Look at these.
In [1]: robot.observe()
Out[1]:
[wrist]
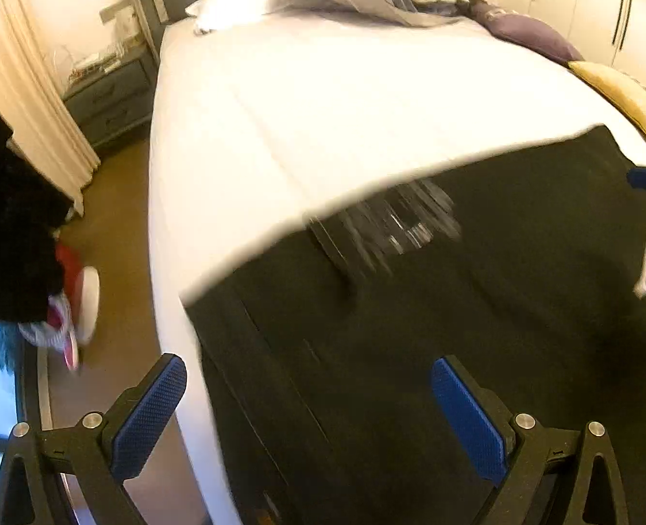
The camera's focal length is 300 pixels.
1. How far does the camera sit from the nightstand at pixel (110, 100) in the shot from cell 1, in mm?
Approx. 982 mm
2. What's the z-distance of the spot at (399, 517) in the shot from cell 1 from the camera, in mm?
Approx. 128 mm
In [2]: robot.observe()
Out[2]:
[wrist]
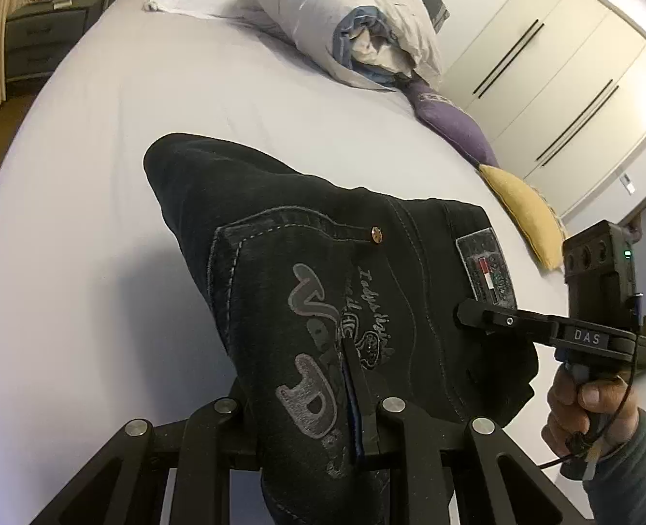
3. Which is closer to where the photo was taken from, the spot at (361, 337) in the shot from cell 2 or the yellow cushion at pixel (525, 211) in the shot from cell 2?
The spot at (361, 337) in the shot from cell 2
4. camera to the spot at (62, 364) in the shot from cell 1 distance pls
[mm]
Approx. 716 mm
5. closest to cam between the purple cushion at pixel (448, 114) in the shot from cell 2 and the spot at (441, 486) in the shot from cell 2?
The spot at (441, 486) in the shot from cell 2
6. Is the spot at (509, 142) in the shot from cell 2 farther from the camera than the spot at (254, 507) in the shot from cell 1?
Yes
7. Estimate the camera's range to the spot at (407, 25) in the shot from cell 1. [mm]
Approx. 625 mm
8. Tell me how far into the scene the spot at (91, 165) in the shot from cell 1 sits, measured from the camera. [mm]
Approx. 1116 mm
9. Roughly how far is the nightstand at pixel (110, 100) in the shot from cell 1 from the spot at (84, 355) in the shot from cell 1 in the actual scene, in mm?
Approx. 1113 mm
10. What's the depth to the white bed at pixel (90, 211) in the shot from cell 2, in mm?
Approx. 198 mm
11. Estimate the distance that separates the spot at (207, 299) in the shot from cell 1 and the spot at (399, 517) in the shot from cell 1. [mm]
Approx. 198 mm
